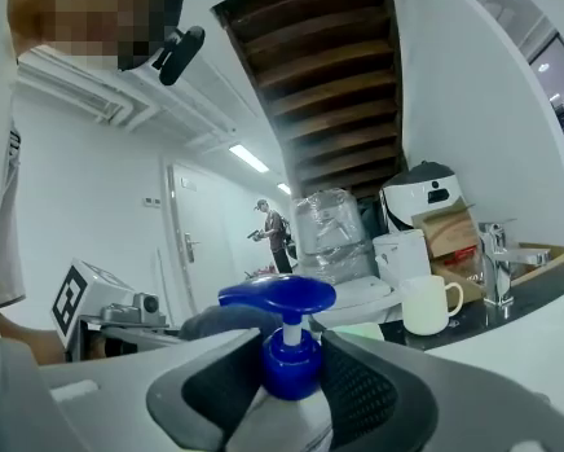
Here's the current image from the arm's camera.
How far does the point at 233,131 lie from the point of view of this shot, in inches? The camera is 99.3 inches from the point at 233,131.
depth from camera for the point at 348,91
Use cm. It's roughly 144.7 centimeters from the lens.
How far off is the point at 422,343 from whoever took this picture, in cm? Depth: 25.3 centimeters.
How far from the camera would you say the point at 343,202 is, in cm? I'd say 133.6 centimeters.
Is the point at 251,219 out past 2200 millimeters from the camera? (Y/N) Y.
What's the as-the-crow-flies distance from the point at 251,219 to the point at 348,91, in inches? Approximately 109.5 inches.
